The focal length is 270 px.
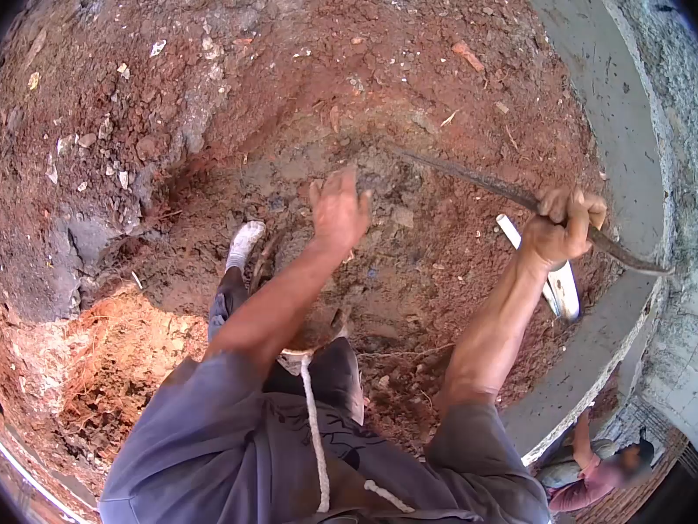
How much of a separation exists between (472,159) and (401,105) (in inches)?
10.11

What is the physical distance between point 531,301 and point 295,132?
0.680 meters

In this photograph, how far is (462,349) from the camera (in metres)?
0.309

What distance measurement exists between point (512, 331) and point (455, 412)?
0.118m

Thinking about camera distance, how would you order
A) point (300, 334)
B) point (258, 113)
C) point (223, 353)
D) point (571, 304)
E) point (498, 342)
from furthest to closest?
1. point (300, 334)
2. point (571, 304)
3. point (258, 113)
4. point (498, 342)
5. point (223, 353)

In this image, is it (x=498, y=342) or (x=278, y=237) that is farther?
(x=278, y=237)

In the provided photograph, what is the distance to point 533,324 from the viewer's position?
65.3 cm

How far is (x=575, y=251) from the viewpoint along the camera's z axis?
19.6 cm

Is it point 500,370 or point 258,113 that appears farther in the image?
point 258,113

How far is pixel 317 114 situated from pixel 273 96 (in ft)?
0.687

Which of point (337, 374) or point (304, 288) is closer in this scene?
point (304, 288)

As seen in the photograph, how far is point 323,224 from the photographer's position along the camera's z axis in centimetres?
39.3

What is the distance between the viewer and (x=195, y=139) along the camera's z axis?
35.2 centimetres

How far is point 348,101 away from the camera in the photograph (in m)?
0.627

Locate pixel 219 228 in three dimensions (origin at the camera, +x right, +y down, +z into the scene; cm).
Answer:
(-46.8, -12.1, 88.9)

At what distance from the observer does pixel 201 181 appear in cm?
58.9

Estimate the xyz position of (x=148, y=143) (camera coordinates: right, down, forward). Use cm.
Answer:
(-29.4, -17.3, 28.5)

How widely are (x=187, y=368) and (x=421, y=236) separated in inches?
30.10

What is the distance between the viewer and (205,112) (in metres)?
0.326

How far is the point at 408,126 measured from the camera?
27.33 inches

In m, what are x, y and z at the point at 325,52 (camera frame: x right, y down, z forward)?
(-0.049, -0.435, 0.433)

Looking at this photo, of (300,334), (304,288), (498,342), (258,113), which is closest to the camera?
(498,342)

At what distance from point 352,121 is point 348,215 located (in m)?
0.447
